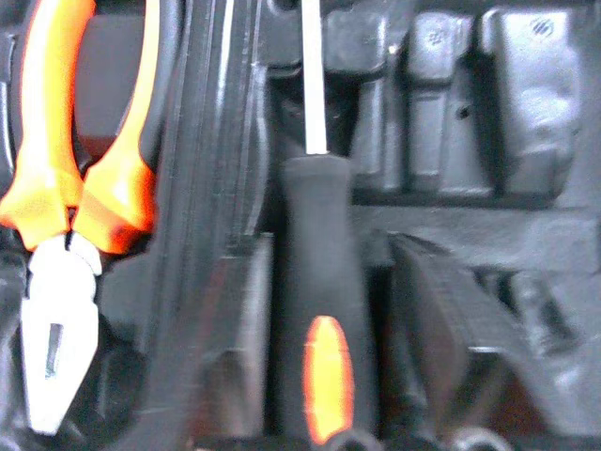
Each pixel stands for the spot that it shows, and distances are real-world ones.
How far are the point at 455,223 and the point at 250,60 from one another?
0.231ft

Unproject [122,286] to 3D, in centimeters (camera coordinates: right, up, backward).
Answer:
(-4.3, -1.4, -8.8)

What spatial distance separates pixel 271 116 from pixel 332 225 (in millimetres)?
36

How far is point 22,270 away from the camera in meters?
0.090

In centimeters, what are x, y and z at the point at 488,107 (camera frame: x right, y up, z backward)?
(5.0, 3.2, -9.8)

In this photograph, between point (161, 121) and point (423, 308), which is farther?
point (161, 121)

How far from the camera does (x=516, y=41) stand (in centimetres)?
9.5

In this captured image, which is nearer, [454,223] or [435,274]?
[435,274]

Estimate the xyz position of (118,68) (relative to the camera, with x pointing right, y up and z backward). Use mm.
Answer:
(-52, 45, -104)

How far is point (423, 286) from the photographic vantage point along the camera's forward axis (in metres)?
0.073

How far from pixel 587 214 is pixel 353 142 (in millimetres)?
63

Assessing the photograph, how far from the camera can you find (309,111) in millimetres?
100

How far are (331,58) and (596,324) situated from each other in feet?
0.308

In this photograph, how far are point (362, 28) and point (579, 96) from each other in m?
0.062

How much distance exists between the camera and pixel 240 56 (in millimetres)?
100

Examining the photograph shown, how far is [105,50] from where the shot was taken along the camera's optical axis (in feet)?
0.353

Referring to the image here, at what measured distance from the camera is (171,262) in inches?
3.32

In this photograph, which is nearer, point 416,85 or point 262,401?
point 262,401

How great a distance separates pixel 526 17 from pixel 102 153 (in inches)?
4.72

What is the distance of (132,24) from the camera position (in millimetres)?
110

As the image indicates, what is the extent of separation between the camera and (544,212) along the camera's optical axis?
0.312 feet
